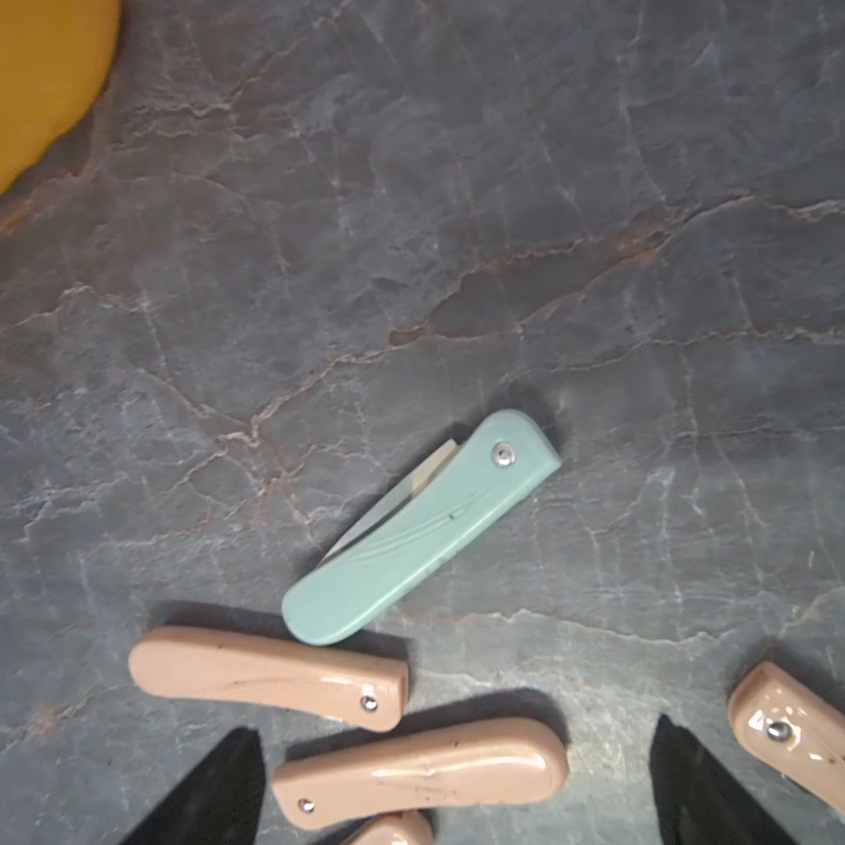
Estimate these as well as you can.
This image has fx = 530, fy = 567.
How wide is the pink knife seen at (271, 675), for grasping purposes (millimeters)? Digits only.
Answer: 21
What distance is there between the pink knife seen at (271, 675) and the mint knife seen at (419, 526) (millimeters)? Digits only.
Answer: 69
